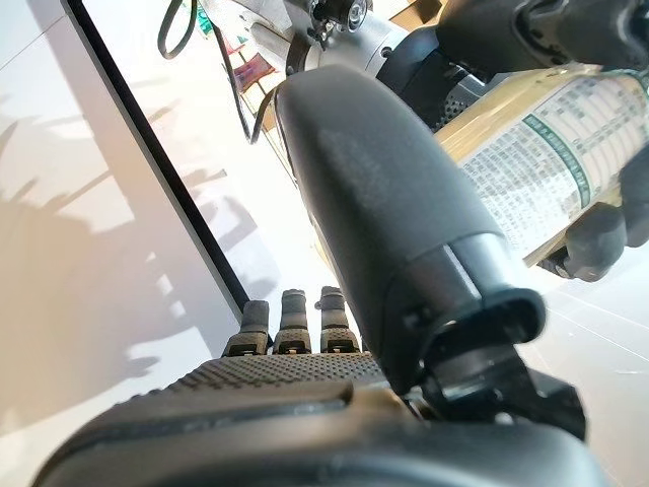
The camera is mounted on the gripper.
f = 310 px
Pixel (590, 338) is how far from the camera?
Roughly 25.0 cm.
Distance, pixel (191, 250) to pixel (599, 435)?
Straight line: 40.5 cm.
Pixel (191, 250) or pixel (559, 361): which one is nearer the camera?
Pixel (559, 361) is nearer.
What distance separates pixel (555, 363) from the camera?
It's 25.8 cm away.
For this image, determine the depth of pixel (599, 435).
Estimated at 25.5 cm.
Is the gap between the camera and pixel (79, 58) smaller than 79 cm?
Yes.
